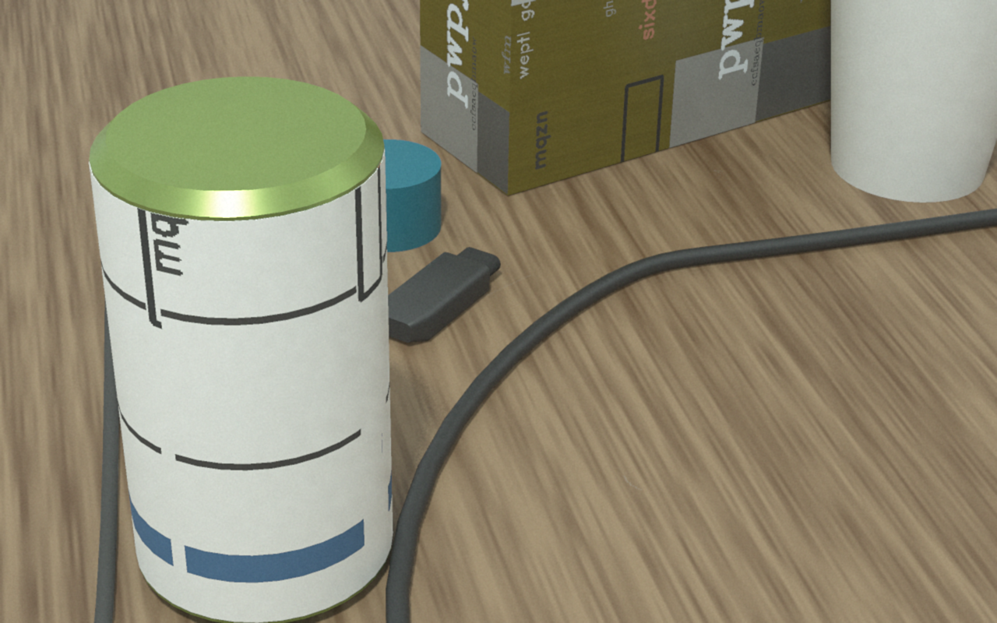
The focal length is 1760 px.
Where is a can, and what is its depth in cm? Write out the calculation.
Location: (249, 343)
Opposite edges: (112, 352), (388, 347)
Size in the image = √((388 - 112)² + (352 - 347)²) = 276 px
Actual size ≈ 6.4 cm
Distance from the camera = focal length × actual size / size in the image = 1760 × 6.4 / 276 = 40.8 cm
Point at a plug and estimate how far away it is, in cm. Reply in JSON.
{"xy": [439, 293], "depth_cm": 55.1}
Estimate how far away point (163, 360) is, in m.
0.395
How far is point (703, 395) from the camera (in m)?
0.525
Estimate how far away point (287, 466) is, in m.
0.408
